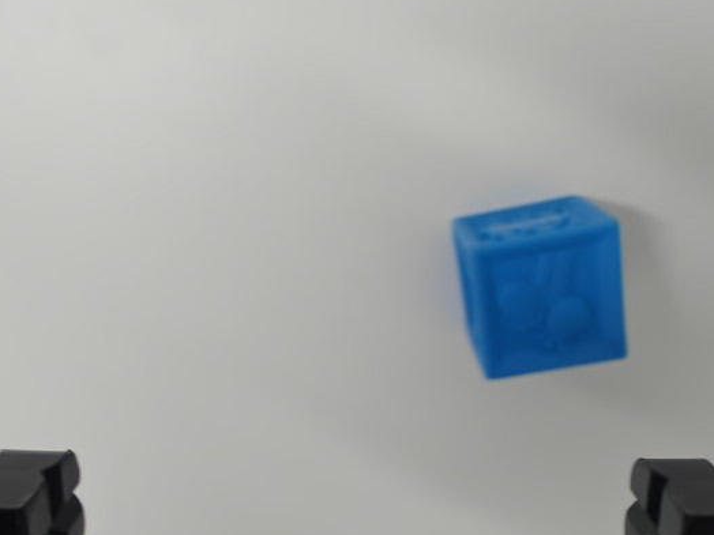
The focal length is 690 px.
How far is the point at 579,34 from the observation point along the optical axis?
0.921 feet

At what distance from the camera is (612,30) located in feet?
0.92

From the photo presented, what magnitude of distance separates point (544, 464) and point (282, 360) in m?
0.14

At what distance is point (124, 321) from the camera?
30.9 cm

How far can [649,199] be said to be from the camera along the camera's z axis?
0.30 m

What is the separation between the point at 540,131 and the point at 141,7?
168 millimetres

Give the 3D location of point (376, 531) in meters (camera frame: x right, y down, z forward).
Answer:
(0.010, 0.131, 0.337)

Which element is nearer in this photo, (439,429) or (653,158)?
(653,158)

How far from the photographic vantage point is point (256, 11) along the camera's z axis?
278mm

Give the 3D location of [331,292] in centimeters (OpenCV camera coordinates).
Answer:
(-1.1, 1.1, 30.7)

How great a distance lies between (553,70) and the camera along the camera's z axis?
0.28 m

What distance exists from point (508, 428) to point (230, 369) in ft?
0.44

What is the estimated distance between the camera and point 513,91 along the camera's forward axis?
28.6 centimetres

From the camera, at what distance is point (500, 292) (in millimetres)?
256

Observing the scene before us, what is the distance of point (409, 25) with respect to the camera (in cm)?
28.0

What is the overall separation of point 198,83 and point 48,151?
2.70 inches

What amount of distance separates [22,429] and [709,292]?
12.54 inches

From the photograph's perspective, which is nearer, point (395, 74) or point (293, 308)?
point (395, 74)

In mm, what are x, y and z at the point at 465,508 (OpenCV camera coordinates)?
(53, 118, 334)

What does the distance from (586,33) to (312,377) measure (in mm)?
187
